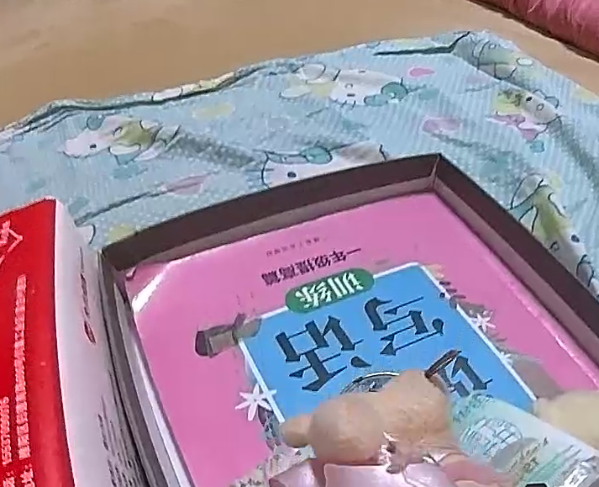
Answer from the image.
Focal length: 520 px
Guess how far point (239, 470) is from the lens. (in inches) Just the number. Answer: 8.0
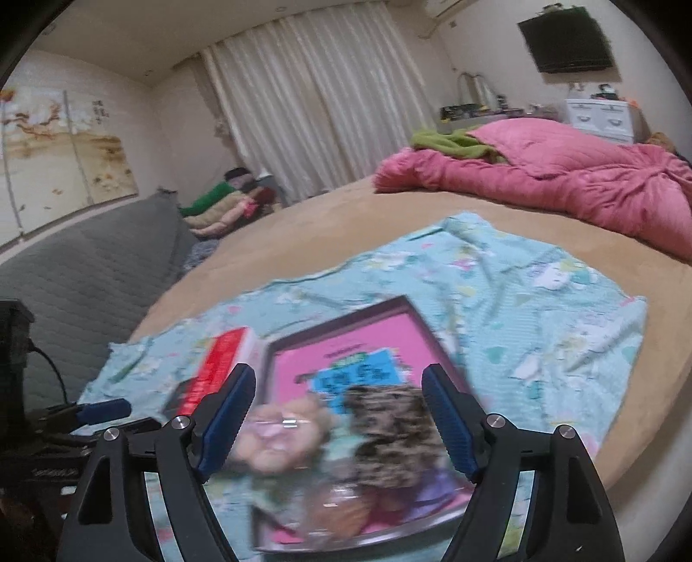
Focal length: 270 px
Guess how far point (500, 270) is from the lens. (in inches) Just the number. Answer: 14.1
